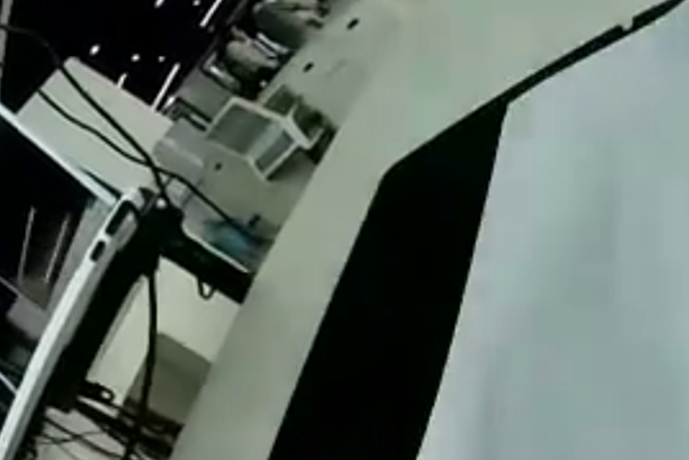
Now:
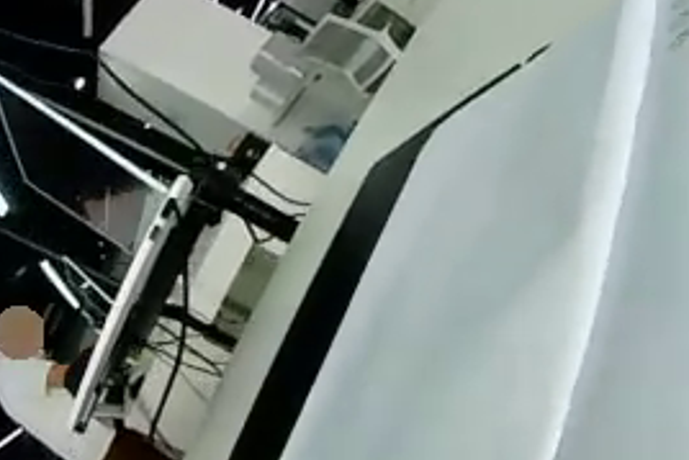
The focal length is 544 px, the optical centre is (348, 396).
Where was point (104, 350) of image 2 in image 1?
[24, 407]
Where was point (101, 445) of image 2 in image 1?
out of view
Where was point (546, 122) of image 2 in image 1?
out of view
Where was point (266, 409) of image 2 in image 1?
out of view
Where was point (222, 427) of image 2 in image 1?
out of view
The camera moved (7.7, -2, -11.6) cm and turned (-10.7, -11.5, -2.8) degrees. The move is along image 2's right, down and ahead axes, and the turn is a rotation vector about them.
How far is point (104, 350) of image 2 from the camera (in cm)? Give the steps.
Same point in image 1: (24, 407)
Lens distortion: too large to triangulate
Estimated depth ≈ 45.1 cm
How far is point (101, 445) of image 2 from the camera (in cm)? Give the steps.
Same point in image 1: out of view, so can't triangulate
Estimated depth ≈ 215.2 cm
